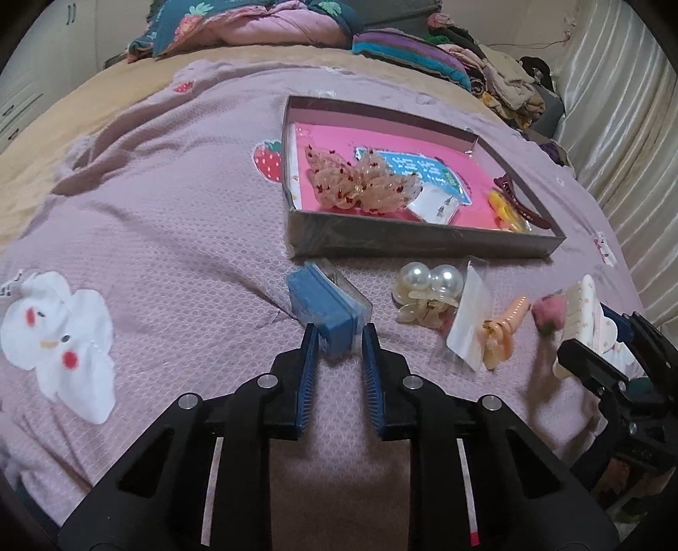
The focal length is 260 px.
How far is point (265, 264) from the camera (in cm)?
15.9
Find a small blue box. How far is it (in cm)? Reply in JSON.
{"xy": [324, 302], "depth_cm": 11.8}
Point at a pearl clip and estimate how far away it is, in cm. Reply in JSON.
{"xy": [428, 281], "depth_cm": 15.4}
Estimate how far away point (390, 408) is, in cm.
6.8
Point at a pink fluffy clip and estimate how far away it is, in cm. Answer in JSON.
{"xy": [551, 313], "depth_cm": 16.8}
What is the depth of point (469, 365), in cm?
14.7
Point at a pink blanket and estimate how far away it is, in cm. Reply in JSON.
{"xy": [169, 237], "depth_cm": 15.2}
